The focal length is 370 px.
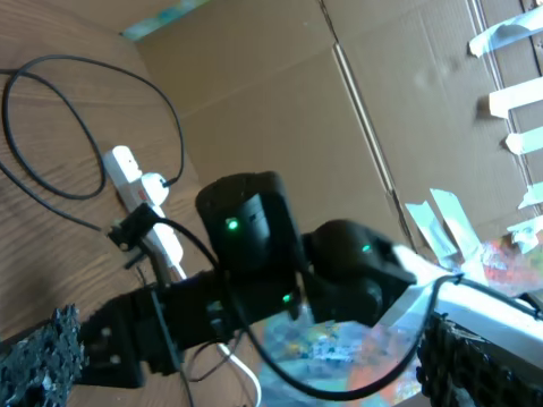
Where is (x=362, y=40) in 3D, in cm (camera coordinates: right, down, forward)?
(20.7, -37.5, 85.3)

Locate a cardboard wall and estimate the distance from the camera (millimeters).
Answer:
(264,102), 902 millimeters

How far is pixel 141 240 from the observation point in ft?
0.979

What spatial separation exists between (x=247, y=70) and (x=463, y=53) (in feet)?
1.613

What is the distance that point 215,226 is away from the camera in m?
0.265

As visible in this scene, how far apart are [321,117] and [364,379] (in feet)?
2.475

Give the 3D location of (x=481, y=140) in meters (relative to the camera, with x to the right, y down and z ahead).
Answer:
(0.497, -0.151, 0.894)

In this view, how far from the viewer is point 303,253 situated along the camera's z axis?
0.285 m

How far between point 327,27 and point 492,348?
891 millimetres

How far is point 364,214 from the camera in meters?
0.957

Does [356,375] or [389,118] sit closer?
[389,118]

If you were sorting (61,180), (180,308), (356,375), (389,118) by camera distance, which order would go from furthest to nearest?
(356,375), (389,118), (61,180), (180,308)

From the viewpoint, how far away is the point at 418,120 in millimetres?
891

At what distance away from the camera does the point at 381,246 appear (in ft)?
1.060

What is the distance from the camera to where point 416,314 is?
0.305 metres

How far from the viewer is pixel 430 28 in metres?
0.839

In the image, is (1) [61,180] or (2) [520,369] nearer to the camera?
(2) [520,369]

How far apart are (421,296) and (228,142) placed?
2.329 ft
